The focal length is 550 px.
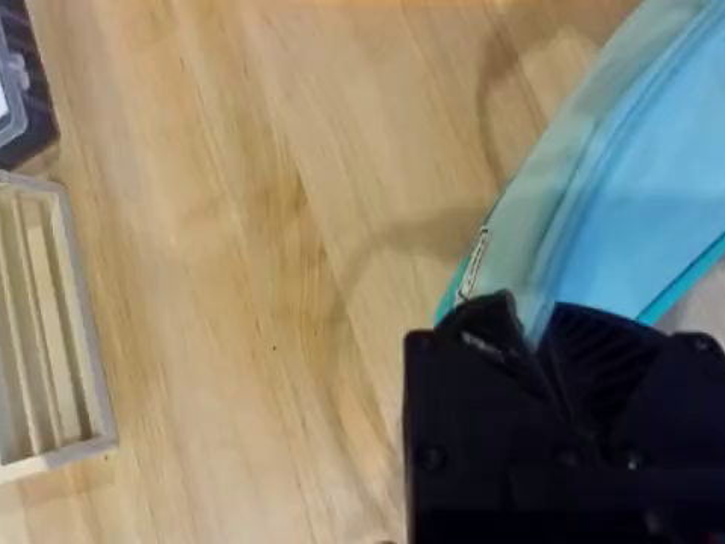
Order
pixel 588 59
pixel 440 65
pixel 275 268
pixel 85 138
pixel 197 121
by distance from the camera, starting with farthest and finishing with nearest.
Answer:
pixel 85 138
pixel 197 121
pixel 275 268
pixel 440 65
pixel 588 59

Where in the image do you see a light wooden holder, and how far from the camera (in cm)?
(27, 324), 35.2 cm

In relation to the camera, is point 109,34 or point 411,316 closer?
point 411,316

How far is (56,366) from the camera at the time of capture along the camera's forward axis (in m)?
0.349

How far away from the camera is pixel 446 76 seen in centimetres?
30.5

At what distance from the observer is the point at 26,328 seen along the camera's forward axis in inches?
13.83

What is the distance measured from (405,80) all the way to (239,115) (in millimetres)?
110

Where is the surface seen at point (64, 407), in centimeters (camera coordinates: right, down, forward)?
(-18.0, 8.2, 34.3)

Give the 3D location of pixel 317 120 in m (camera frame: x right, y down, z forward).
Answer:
(-0.026, -0.091, 0.332)

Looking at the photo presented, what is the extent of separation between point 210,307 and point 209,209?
62 mm

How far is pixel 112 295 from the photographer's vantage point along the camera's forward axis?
376 millimetres

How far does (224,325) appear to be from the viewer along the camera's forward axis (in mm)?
341

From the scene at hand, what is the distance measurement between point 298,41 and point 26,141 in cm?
20.4

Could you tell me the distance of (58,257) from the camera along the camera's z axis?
37.6cm

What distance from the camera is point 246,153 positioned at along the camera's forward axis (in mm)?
349

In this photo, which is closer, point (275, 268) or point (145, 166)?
point (275, 268)

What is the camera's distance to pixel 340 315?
1.025 feet

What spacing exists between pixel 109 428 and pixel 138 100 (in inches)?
8.60
